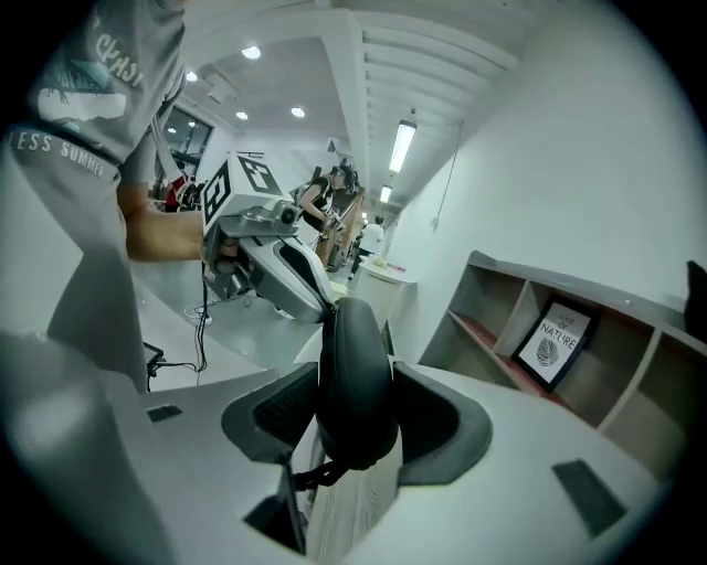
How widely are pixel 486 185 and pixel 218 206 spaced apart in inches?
46.17

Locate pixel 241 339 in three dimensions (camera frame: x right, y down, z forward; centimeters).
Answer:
(-89.5, 44.2, 114.3)

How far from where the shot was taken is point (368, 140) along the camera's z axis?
2.070 meters

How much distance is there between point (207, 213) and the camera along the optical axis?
0.422 ft

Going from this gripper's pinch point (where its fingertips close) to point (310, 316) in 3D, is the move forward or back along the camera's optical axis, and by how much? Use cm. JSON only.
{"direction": "forward", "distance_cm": 3.4}

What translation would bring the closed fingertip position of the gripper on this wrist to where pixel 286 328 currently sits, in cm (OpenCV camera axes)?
(-61.8, 36.0, 134.7)

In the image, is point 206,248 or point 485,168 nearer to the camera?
point 206,248

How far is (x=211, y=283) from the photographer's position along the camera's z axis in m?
0.175

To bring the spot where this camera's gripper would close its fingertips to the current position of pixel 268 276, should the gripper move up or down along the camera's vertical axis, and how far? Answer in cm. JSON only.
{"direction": "up", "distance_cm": 5.9}

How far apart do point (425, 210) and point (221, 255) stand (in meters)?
2.212

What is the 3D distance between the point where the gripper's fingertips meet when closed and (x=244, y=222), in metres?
0.151

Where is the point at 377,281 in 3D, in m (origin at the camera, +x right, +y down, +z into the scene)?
(0.158, -0.012, 1.147)

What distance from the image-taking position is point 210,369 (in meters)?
0.886

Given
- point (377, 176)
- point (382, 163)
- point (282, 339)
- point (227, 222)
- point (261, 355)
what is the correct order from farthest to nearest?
point (377, 176), point (382, 163), point (282, 339), point (261, 355), point (227, 222)

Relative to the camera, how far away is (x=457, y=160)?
3.933 feet

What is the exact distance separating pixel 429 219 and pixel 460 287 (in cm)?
135.6

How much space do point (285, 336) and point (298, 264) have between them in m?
1.383

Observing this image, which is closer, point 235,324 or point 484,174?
point 484,174

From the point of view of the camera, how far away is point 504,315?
0.457 metres

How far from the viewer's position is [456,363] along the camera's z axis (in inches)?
24.10

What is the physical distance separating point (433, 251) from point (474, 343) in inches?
37.25

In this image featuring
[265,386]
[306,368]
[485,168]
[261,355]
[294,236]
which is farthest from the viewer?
[261,355]

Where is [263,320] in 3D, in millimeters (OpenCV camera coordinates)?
(-848, 345, 1429)

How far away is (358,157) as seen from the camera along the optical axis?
8.307 ft

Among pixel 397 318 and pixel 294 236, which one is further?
pixel 397 318

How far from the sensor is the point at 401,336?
1400 mm

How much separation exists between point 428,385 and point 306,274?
14.9 centimetres
